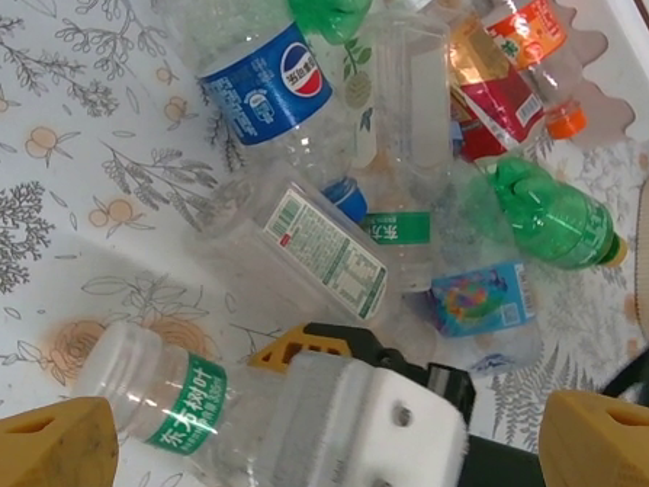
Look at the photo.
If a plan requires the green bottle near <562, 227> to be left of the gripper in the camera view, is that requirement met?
no
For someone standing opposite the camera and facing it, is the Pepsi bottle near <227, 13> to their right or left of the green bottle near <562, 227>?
right
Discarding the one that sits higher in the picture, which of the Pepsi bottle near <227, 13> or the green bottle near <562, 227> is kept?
the green bottle
